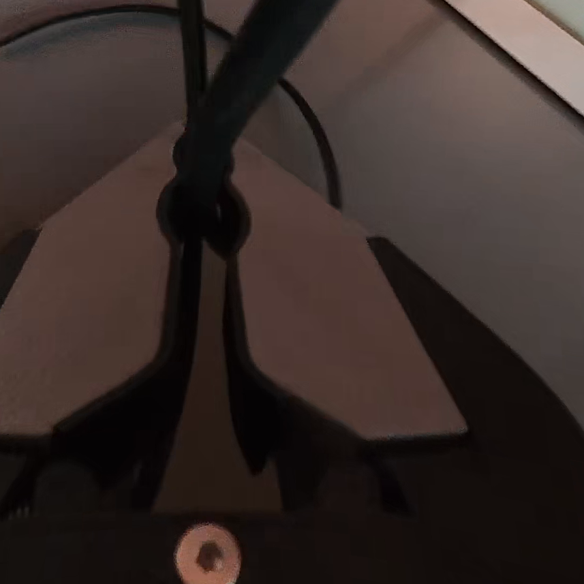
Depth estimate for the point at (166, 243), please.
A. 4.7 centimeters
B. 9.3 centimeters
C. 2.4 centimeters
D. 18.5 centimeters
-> B
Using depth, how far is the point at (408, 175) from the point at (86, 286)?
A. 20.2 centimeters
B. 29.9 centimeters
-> A
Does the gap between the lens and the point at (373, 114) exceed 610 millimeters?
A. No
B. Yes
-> A
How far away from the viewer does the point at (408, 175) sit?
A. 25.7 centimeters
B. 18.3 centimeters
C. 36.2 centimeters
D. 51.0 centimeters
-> A
